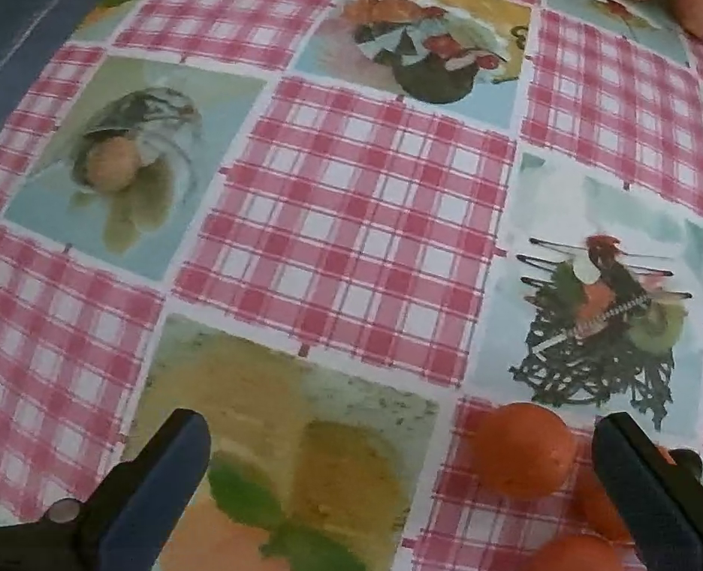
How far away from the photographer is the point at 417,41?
0.747 feet

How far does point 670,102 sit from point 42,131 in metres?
0.378

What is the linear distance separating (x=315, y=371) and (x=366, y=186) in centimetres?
8.3

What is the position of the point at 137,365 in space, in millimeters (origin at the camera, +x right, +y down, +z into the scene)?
(-89, 33, 174)

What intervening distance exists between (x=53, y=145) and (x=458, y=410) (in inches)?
9.64

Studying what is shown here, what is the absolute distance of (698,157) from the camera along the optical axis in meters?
0.208

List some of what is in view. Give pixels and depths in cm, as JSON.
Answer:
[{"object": "tabletop", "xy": [360, 215], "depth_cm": 19.5}]

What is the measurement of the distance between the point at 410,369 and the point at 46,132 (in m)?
0.235

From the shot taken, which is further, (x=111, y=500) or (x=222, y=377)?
(x=222, y=377)

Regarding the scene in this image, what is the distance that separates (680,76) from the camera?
230 millimetres

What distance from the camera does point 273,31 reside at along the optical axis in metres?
0.230

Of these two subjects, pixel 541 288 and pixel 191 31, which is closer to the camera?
pixel 541 288

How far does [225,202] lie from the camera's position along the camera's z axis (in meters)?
0.197

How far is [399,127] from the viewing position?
0.209 metres

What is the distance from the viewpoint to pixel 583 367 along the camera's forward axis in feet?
0.569

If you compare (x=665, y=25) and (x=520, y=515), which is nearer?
(x=520, y=515)

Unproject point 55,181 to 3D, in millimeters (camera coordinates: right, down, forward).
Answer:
(-157, -53, 201)

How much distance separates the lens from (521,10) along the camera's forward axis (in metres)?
0.243
